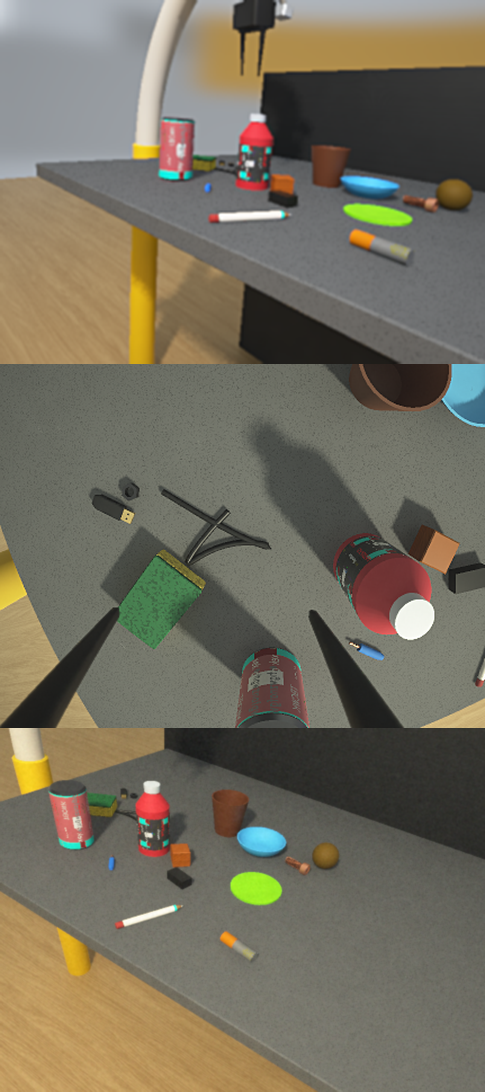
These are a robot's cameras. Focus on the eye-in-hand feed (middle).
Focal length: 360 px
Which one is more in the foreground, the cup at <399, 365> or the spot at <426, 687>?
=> the cup at <399, 365>
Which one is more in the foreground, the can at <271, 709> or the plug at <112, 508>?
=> the can
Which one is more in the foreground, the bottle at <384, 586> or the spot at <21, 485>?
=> the bottle at <384, 586>
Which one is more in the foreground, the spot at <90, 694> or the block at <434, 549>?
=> the block at <434, 549>
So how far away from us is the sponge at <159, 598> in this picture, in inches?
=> 13.7 in
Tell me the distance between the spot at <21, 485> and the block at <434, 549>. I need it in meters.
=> 0.456 m
